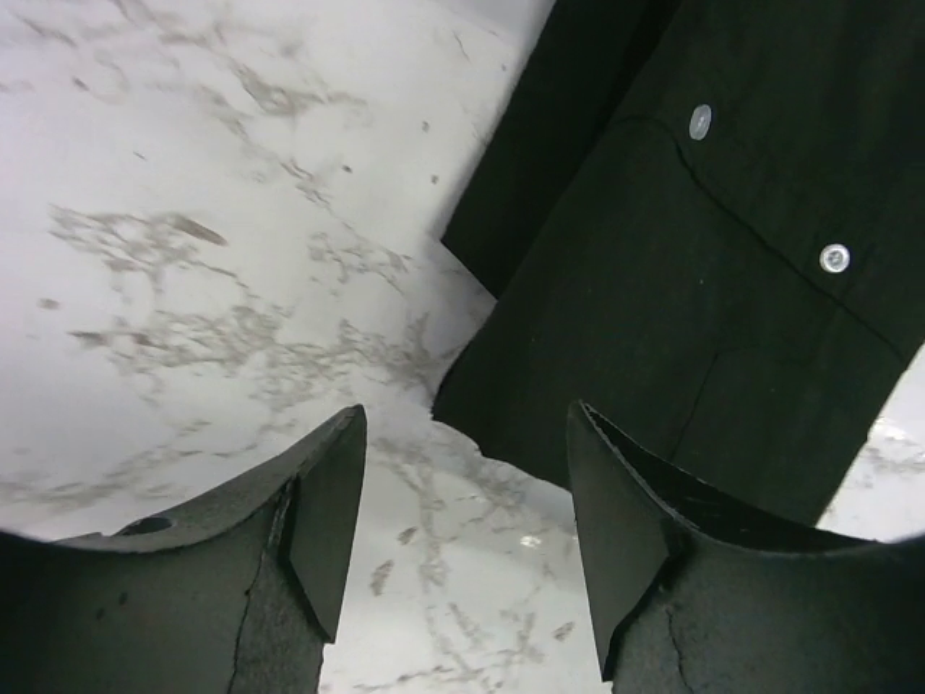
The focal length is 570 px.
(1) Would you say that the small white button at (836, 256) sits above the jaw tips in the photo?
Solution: Yes.
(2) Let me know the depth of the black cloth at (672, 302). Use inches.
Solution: 8.3 in or so.
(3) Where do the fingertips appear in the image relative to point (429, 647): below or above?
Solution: In the image, the fingertips are above point (429, 647).
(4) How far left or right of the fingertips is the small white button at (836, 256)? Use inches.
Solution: Should be 6.0 in to the right.
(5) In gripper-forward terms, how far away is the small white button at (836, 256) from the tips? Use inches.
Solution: About 3.8 in along the axis.
